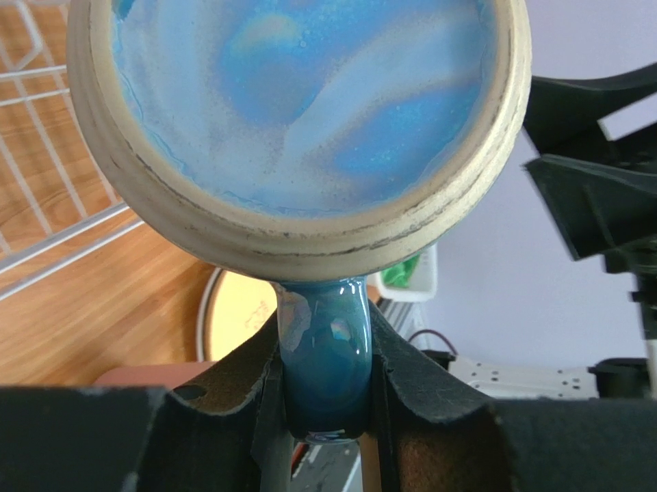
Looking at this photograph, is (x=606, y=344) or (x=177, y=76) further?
(x=606, y=344)

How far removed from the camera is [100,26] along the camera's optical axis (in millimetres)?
74

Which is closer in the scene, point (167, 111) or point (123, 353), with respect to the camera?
point (167, 111)

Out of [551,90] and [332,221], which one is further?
[551,90]

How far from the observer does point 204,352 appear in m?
0.415

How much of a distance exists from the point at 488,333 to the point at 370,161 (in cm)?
91.0

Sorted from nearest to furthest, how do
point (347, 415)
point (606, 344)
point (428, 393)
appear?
point (428, 393) → point (347, 415) → point (606, 344)

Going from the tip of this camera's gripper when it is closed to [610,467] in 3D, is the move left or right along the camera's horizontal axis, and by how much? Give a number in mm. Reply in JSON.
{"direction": "right", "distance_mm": 19}

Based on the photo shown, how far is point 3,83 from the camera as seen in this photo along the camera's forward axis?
0.303 meters

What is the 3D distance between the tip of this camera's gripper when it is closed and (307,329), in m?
0.060

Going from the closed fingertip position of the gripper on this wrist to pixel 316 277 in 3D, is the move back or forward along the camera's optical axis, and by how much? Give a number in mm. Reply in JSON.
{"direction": "back", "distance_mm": 72}

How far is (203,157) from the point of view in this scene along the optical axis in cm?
7.6

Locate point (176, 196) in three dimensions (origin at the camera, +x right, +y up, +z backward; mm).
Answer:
(-25, 8, -73)

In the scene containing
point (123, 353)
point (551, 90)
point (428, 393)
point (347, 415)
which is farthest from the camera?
point (123, 353)

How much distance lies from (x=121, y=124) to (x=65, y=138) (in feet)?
1.046

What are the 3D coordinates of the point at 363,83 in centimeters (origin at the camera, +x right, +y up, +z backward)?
(0.6, 2.8, -7.6)

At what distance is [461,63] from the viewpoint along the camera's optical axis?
0.246 ft

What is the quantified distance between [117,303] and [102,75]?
13.24 inches

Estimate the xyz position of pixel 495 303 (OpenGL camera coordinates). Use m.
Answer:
(0.330, -0.113, -0.876)

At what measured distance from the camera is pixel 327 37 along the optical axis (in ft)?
0.254

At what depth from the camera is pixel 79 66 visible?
0.077m

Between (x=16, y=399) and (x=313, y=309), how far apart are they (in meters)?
0.059

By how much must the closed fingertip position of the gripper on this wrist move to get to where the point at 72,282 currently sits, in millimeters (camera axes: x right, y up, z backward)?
(-195, -8, -189)

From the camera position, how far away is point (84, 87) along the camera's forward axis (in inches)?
3.01

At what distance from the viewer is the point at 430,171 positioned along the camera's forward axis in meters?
0.072

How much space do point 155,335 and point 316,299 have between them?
1.161 ft

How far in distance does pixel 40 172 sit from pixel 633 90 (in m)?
0.434
